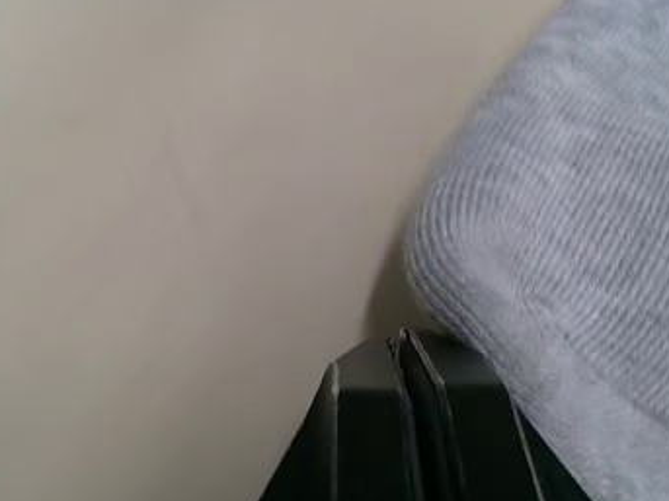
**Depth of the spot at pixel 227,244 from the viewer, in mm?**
129 millimeters

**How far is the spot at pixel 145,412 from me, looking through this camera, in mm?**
109 millimeters

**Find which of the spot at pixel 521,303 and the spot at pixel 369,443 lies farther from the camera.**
the spot at pixel 521,303

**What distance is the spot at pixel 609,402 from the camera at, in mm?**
87 millimeters

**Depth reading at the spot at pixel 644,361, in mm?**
91 millimeters

